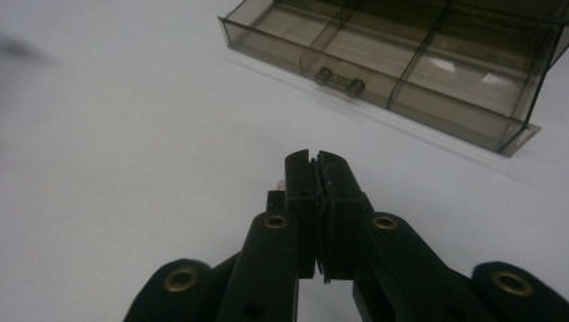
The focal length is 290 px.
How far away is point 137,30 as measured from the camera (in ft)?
0.954

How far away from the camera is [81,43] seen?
289mm

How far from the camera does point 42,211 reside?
0.636ft

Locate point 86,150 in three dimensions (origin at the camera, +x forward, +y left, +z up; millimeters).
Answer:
(217, 148, 7)

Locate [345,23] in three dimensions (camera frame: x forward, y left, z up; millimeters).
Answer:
(257, -54, 121)

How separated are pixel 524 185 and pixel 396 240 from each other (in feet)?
0.506

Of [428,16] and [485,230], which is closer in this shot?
[485,230]

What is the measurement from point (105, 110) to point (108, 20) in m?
0.134

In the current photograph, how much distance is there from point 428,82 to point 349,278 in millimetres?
184

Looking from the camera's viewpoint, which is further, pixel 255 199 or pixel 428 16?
pixel 428 16

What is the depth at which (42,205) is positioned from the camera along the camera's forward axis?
0.196m

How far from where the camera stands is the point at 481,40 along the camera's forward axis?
22.3 centimetres

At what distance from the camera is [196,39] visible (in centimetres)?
27.3

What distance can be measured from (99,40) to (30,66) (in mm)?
68

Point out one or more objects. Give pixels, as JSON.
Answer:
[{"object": "drawer", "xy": [375, 63]}, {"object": "small clear handle", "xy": [340, 82]}]

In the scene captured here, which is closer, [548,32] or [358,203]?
[358,203]

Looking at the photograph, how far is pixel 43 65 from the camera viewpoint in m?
0.277

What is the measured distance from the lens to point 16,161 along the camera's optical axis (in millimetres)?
218
